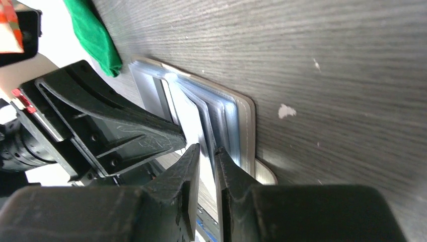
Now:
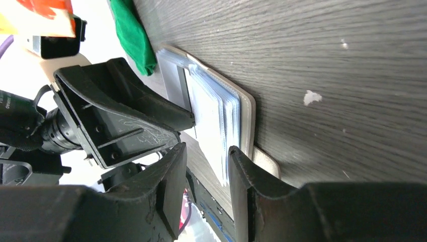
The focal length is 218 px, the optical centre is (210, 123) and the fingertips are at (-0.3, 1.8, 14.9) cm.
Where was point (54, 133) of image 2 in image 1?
[17, 151]
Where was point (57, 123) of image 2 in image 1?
[22, 140]
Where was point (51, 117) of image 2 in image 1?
[12, 134]
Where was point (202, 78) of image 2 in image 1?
[183, 87]
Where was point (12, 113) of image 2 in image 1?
out of view
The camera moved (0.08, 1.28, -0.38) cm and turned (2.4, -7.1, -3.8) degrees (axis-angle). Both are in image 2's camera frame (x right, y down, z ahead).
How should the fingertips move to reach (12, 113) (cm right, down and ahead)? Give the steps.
Match in image 1: out of view, so can't triangulate
Depth: about 21.7 cm
Right of the camera: about -20.0 cm
Down from the camera: about -1.0 cm
From the fingertips = (right, down, depth) - fingertips = (-20.0, -1.0, 21.7) - (-0.3, 1.8, 14.9) = (-19.7, -2.8, 6.8) cm
Would closing now pinch that exact spot? no
